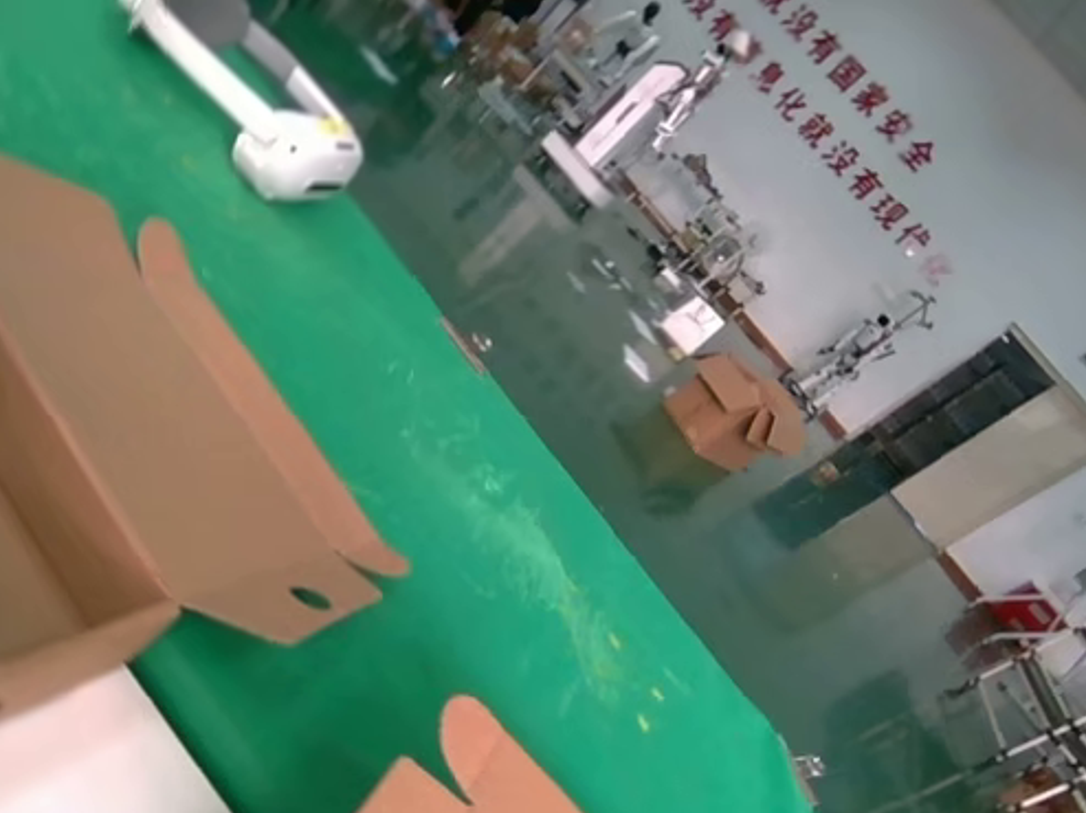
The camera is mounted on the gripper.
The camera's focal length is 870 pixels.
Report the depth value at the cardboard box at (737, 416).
Maybe 3.75 m.

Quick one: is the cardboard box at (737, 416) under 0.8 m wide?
Yes

